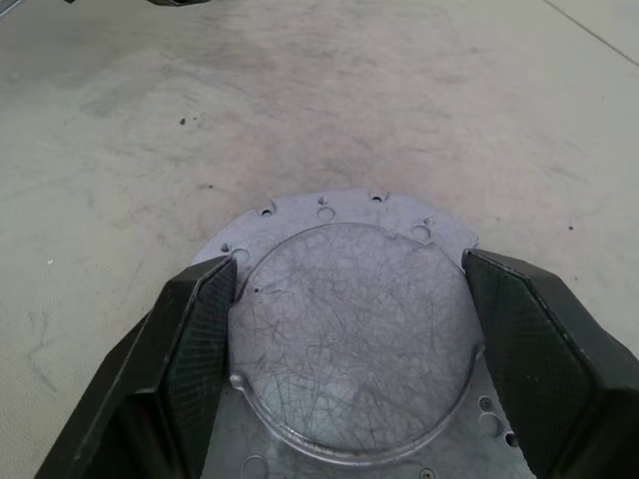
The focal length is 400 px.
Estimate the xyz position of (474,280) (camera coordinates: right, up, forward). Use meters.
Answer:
(0.039, -0.010, 0.096)

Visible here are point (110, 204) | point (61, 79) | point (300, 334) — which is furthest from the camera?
point (61, 79)

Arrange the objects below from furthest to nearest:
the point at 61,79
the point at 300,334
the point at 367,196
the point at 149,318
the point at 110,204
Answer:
the point at 61,79 → the point at 110,204 → the point at 367,196 → the point at 300,334 → the point at 149,318

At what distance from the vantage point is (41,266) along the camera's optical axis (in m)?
0.135

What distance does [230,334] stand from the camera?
92 millimetres

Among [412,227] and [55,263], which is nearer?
[412,227]

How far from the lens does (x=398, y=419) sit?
3.19 inches

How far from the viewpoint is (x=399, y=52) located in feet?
0.741

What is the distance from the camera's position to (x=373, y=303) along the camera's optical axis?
96 millimetres

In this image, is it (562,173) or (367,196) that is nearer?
(367,196)

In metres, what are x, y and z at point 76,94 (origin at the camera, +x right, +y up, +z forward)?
(-0.120, 0.073, 0.197)

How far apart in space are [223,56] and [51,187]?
114mm

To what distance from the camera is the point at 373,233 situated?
0.355 ft

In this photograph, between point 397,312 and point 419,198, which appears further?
point 419,198

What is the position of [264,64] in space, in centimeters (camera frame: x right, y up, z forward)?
(-2.7, 9.5, 21.4)

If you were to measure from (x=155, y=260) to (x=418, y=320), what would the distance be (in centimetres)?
9.4

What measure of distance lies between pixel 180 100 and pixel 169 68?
0.029 m

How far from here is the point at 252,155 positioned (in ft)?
0.568

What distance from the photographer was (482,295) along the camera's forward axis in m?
0.091

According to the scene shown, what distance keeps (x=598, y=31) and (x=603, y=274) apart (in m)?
0.193

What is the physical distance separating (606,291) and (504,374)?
0.275 feet

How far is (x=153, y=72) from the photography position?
0.208m

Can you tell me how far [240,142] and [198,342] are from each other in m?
0.123
